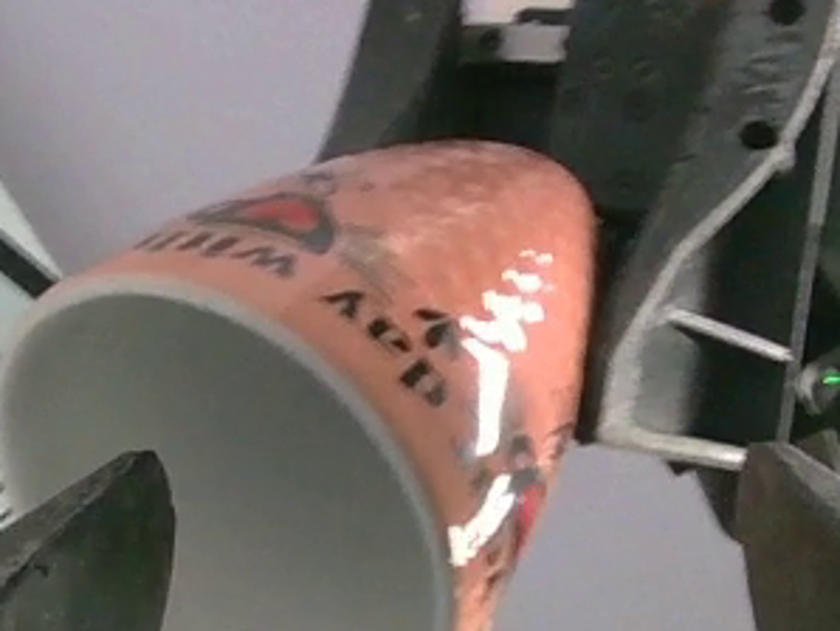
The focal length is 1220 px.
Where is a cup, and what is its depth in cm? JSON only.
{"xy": [328, 342], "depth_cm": 13.0}
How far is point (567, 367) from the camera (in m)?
0.17
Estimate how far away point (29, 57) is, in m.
0.91
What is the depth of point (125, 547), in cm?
12.1
